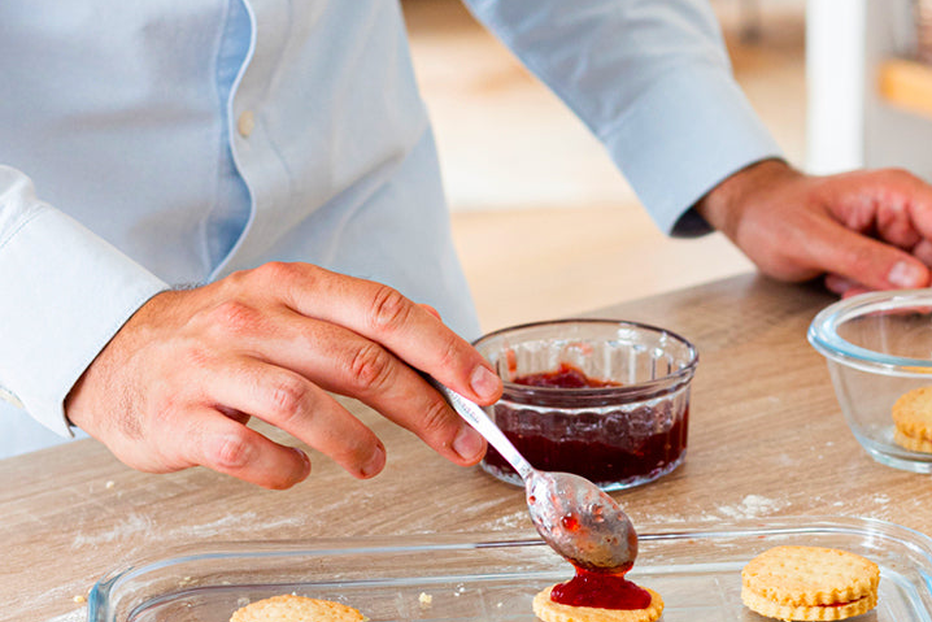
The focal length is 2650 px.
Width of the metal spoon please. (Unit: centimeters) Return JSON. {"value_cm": 2.7}
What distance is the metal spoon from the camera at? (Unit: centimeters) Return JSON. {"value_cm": 103.0}
